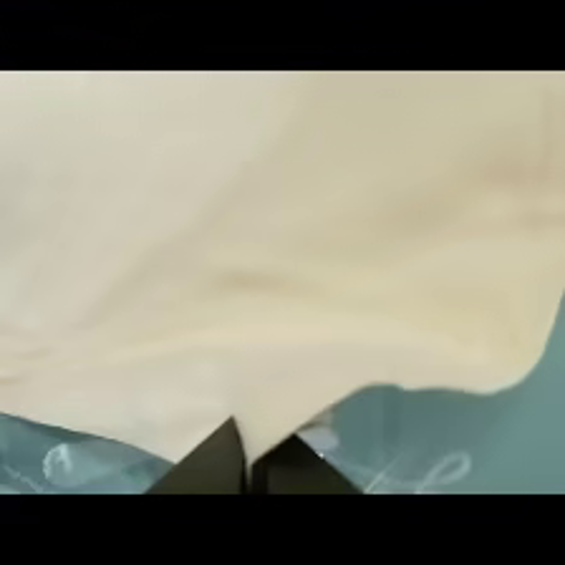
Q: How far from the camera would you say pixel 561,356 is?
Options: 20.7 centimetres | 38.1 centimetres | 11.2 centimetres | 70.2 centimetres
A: 20.7 centimetres
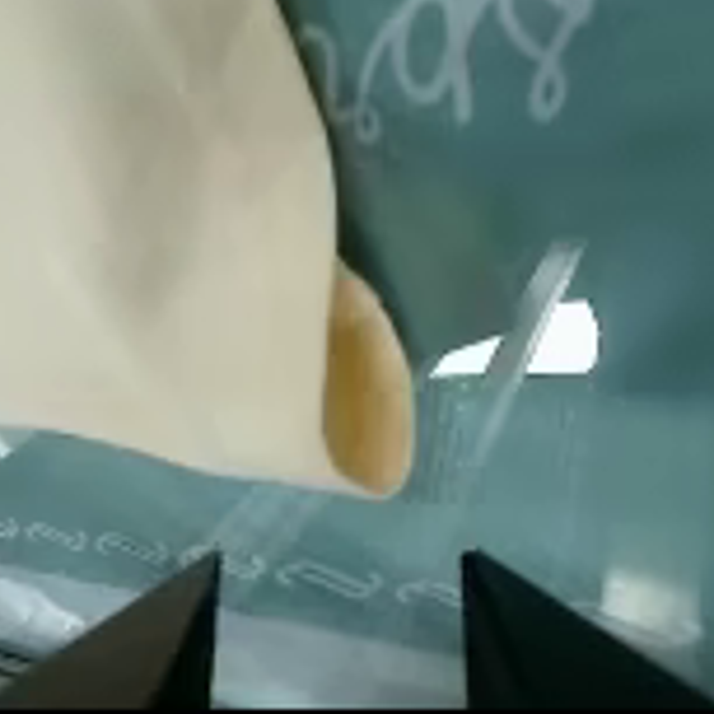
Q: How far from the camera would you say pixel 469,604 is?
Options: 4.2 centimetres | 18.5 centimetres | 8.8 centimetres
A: 18.5 centimetres
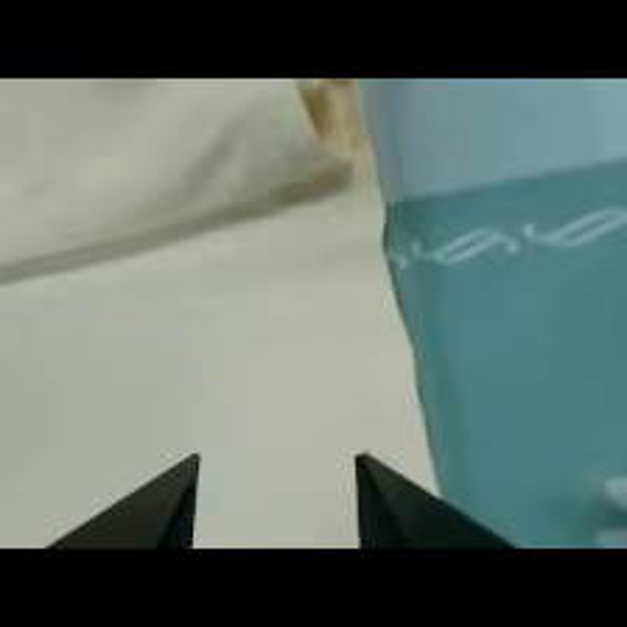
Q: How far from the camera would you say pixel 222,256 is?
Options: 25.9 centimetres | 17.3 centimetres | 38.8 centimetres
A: 25.9 centimetres
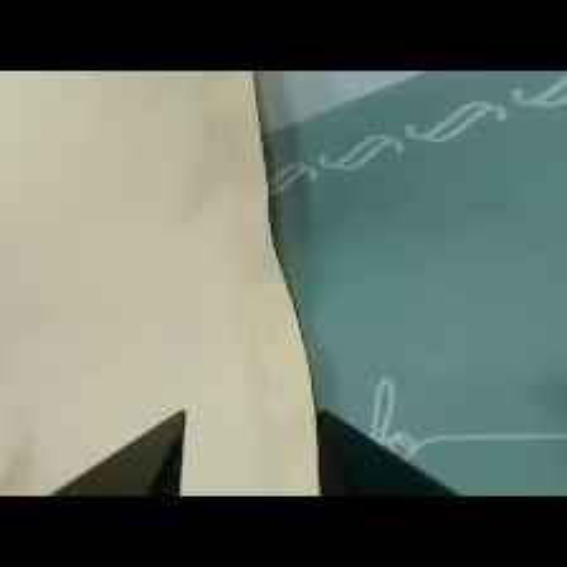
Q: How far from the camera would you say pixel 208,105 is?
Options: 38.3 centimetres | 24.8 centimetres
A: 24.8 centimetres
